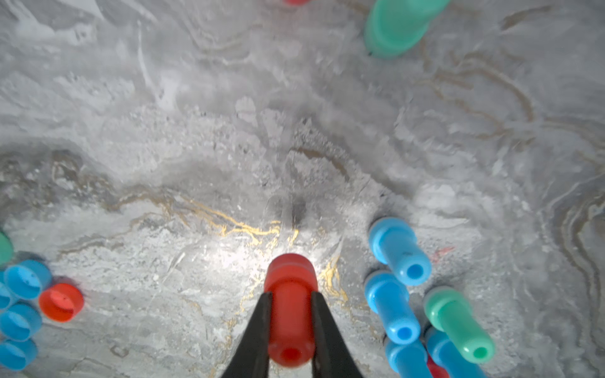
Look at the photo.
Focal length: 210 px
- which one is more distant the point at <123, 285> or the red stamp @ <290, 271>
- the point at <123, 285>
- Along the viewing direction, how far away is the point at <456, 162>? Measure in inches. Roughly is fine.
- 5 inches
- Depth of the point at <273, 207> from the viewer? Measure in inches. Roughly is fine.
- 5 inches
